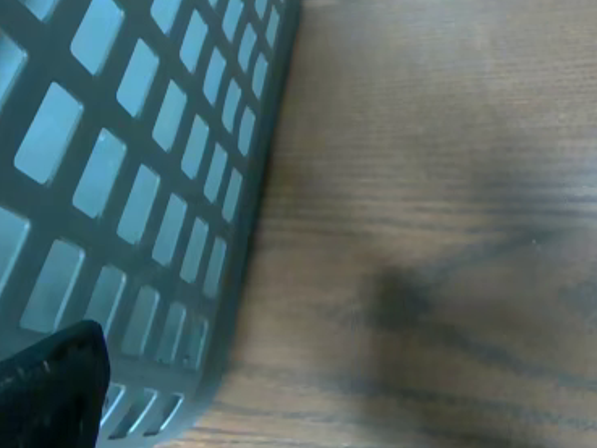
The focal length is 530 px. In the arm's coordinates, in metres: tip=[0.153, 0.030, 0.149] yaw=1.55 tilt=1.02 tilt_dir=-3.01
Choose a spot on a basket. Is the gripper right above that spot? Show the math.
Basket: pixel (65, 8)
Spot straight below the gripper: (439, 422)
Offset right in the picture ≈ -0.073 m
Offset up in the picture ≈ 0.085 m
Picture right, in the arm's axes = (cos(yaw), sin(yaw)) = (cos(1.55), sin(1.55)) = (0.021, 1.000)
Picture up, in the arm's axes = (-sin(yaw), cos(yaw)) = (-1.000, 0.021)
Move = offset right × picture right + offset up × picture up = -0.073 × (0.021, 1.000) + 0.085 × (-1.000, 0.021) = (-0.087, -0.071) m
Goal = tip + move = (0.153, 0.030) + (-0.087, -0.071) = (0.066, -0.041) m
Distance to move = √((-0.087)² + (-0.071)²) = 0.112 m
Lined up (within 0.02 m)? 0.112 ≥ 0.02, so no
